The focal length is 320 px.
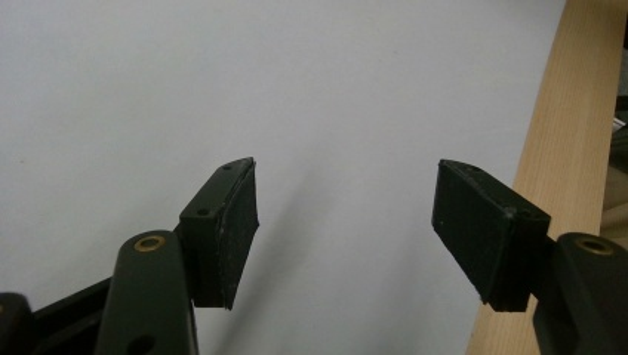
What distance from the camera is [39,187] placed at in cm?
13.9

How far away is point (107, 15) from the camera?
0.175 meters

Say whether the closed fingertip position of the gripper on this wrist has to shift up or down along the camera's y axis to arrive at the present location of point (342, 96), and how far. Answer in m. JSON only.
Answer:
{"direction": "up", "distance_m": 0.048}

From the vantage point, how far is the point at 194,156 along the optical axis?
0.156 m

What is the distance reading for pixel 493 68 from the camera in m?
0.211

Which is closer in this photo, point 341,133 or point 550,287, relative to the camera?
point 550,287

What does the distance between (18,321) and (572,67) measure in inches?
13.48

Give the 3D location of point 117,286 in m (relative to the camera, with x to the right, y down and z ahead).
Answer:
(-0.035, 0.019, 0.056)

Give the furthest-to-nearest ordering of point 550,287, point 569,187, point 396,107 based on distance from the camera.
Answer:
point 569,187
point 396,107
point 550,287

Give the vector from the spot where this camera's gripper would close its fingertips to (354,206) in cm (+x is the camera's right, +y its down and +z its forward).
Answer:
(1.0, 1.2, 5.0)

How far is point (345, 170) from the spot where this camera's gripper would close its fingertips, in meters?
0.056

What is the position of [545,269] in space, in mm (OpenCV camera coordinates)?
(51, 20, 70)

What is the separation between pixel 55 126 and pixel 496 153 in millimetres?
232

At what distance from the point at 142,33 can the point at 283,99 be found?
0.085 metres

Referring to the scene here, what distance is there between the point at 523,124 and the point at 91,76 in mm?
246

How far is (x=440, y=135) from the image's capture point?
185mm

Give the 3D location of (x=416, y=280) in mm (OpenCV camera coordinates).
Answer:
(49, 49, 153)

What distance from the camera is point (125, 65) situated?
6.54 inches

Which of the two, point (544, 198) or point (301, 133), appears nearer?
point (301, 133)

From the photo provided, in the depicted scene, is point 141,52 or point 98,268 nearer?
point 98,268

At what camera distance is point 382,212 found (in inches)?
6.41

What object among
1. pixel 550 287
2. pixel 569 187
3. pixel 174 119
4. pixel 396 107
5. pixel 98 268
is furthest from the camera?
pixel 569 187

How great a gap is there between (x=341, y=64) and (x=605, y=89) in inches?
8.82

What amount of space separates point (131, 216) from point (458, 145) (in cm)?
17.4

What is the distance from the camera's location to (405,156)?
0.177 meters

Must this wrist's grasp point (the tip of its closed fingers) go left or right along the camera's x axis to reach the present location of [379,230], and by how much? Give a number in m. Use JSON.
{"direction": "right", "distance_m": 0.023}

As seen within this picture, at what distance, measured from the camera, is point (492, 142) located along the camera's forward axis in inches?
7.47
